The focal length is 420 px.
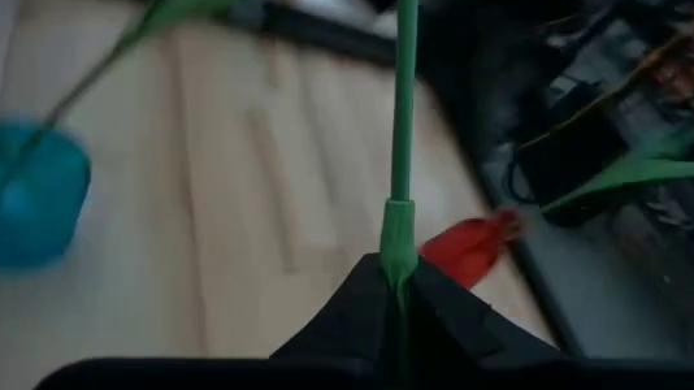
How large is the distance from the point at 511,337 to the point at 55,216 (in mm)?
272

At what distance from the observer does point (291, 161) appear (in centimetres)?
44.2

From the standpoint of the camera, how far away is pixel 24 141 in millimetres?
224

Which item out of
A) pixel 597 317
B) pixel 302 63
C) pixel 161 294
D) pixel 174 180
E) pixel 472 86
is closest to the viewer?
pixel 472 86

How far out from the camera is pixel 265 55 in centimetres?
52.4

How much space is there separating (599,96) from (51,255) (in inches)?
93.56

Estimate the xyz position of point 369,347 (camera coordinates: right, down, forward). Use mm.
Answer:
(3, 22, 61)

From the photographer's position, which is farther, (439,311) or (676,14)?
(676,14)

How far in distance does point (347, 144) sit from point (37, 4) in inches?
12.90

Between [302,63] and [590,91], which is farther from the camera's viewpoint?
[590,91]

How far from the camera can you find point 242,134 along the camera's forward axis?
42.9 centimetres

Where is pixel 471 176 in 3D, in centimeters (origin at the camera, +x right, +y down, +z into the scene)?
(17.6, -2.6, 59.6)

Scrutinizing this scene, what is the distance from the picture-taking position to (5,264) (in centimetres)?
26.3

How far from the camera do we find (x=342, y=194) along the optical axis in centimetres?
45.1

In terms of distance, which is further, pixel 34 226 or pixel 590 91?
pixel 590 91

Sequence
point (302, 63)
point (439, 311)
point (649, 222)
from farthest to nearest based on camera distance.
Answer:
point (649, 222)
point (302, 63)
point (439, 311)

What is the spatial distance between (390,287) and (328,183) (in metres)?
0.361

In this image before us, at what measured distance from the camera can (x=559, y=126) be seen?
223.6 centimetres

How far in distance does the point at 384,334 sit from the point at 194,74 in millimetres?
436

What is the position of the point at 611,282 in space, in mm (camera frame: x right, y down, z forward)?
(1428, 474, 2235)

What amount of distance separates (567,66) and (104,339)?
349.8cm

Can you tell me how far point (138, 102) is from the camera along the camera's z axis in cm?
38.9

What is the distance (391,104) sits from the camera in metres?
0.601
